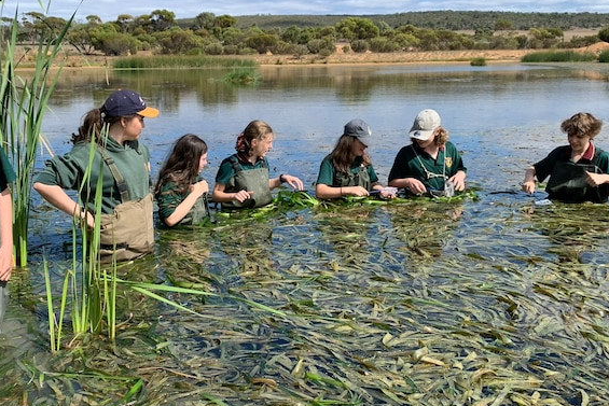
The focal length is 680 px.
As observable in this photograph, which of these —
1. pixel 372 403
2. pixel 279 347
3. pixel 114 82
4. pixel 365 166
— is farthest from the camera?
pixel 114 82

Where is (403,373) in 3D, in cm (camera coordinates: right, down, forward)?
(47, 81, 325)

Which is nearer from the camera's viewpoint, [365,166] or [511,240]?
[511,240]

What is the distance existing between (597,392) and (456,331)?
81 centimetres

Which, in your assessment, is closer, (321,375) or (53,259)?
(321,375)

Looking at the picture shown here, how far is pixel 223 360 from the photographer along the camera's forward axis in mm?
3356

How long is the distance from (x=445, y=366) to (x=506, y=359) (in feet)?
1.09

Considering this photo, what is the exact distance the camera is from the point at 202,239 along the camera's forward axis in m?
5.57

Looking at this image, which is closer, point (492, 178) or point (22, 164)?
point (22, 164)

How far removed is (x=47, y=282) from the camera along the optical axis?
10.6ft

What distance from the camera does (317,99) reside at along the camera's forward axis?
64.4 ft

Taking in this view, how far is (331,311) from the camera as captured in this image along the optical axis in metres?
4.02

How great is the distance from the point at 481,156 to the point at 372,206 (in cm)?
404

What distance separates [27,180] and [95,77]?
92.6 feet

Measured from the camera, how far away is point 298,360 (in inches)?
132

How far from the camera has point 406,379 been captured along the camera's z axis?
319 centimetres

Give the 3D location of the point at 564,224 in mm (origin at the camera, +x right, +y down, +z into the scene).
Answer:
(2275, 192, 6087)

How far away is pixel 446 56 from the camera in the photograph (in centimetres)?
5488

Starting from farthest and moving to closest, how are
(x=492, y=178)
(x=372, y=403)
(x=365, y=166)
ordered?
1. (x=492, y=178)
2. (x=365, y=166)
3. (x=372, y=403)

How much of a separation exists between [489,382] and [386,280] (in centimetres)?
150

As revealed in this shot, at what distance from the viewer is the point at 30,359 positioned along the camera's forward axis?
326 centimetres

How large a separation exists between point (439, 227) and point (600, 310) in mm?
2096

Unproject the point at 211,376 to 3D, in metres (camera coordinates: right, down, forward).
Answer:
(-0.44, 0.82, 3.19)
